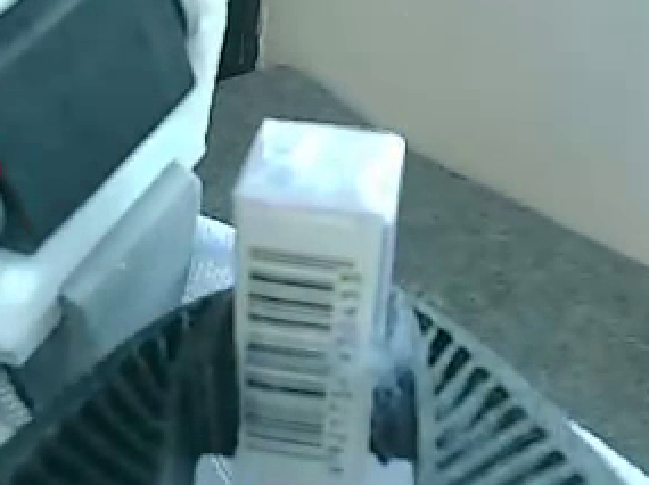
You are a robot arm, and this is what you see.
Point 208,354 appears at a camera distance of 11 centimeters.
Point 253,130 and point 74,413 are 57 centimeters apart.
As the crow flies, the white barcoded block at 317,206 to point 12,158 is 3 centimeters.
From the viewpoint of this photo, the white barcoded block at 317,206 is 10 centimeters away.
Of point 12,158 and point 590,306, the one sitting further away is point 590,306.
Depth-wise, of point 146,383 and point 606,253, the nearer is point 146,383.
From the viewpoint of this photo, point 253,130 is 66 centimeters away.
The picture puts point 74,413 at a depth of 10 centimeters.
